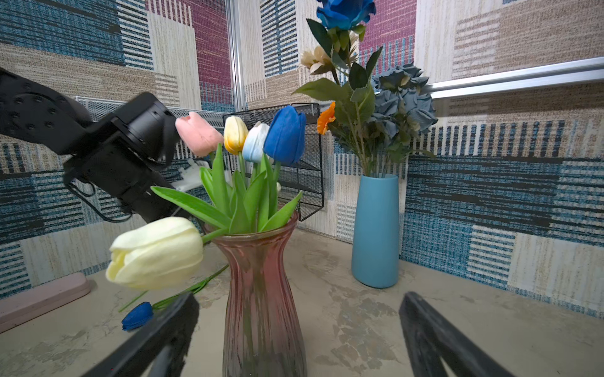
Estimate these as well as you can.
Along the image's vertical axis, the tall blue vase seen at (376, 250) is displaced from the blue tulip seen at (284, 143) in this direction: down.
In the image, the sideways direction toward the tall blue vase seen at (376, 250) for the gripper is right.
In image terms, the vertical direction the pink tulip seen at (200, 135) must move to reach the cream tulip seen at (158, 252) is down.
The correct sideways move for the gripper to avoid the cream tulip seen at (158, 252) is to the right.
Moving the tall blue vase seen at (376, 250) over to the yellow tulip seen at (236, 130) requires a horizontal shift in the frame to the left.
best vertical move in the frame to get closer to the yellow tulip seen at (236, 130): up
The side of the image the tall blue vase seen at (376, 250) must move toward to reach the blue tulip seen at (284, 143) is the left.
